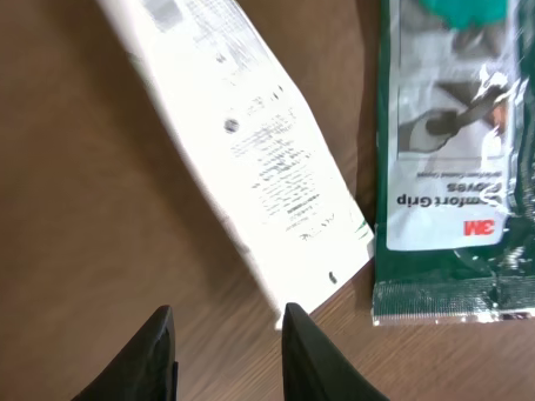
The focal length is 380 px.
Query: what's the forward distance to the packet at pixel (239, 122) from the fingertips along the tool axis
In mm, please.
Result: 102 millimeters
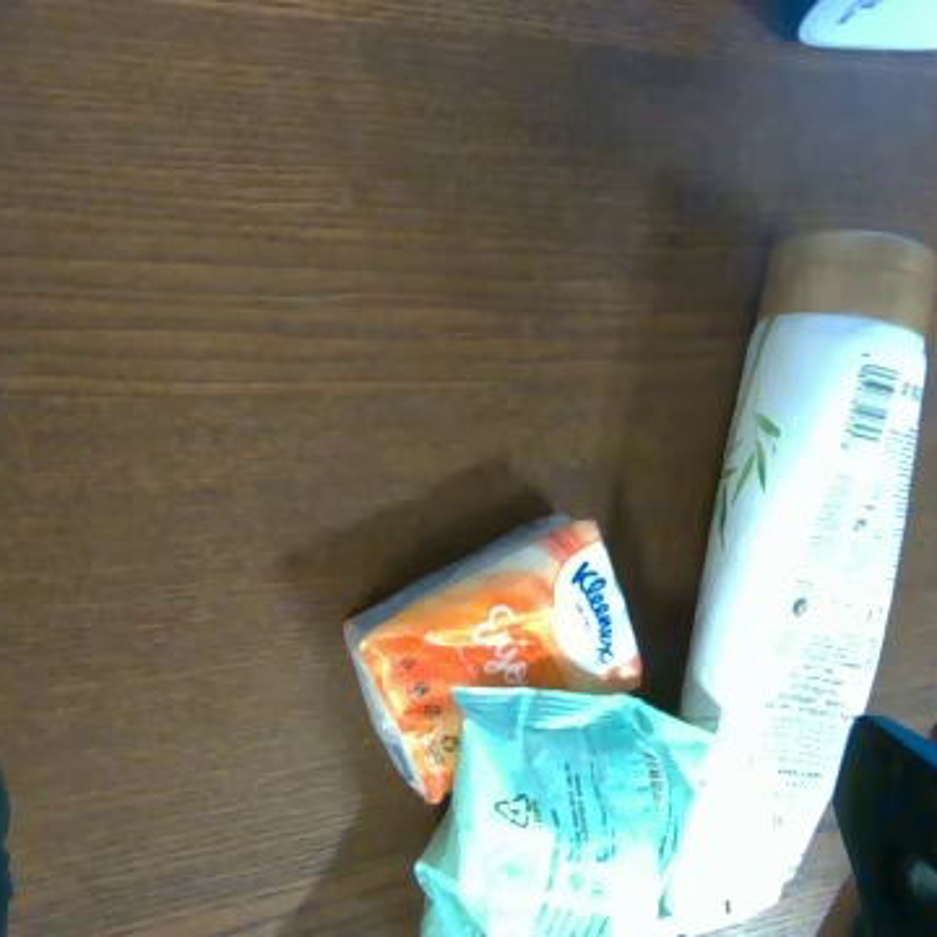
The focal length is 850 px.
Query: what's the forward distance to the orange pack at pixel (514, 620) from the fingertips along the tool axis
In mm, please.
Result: 115 millimeters
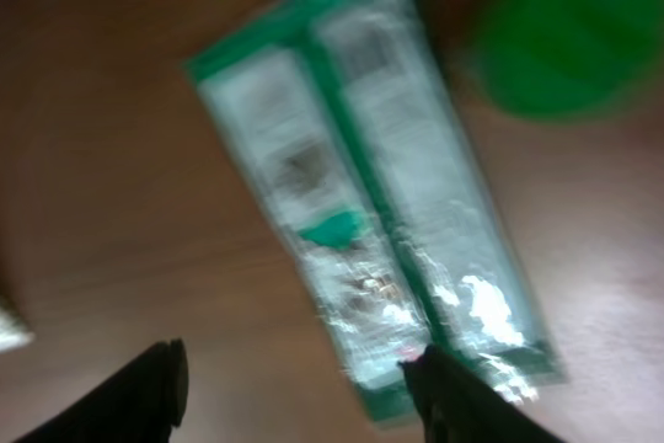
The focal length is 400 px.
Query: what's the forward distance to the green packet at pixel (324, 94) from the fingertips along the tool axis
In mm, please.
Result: 194 millimeters
